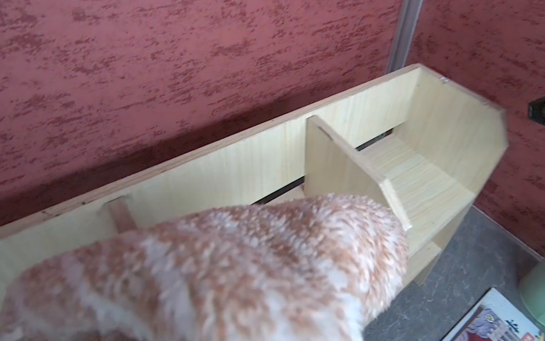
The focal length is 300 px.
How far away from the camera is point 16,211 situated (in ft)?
1.56

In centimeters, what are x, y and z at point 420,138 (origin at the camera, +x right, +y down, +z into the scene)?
(22.1, -4.5, 42.2)

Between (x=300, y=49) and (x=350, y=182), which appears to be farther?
(x=300, y=49)

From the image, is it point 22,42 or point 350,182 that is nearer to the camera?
point 350,182

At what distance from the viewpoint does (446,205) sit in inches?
14.40

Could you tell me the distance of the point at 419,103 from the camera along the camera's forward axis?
1.323 feet

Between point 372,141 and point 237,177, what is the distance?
0.800 feet

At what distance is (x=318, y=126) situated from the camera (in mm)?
296

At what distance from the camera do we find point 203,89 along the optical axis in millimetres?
521

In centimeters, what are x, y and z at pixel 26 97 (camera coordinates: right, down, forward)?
(-28.4, -8.2, 39.8)

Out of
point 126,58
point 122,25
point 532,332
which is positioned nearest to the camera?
point 122,25

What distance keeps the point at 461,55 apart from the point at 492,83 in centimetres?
9.1

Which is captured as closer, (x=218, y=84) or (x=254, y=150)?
(x=254, y=150)

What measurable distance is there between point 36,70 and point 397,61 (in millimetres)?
725

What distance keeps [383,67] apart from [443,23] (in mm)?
179

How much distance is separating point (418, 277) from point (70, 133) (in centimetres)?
60.4

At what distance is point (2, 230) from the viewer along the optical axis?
0.22 meters

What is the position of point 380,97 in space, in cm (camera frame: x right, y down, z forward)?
(13.8, -8.7, 36.6)

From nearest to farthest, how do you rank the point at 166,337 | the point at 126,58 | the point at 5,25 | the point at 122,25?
1. the point at 166,337
2. the point at 5,25
3. the point at 122,25
4. the point at 126,58

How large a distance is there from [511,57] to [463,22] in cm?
12.4

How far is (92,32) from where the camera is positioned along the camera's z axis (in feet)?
1.28

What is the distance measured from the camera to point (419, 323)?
0.51 meters

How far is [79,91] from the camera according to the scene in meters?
0.42
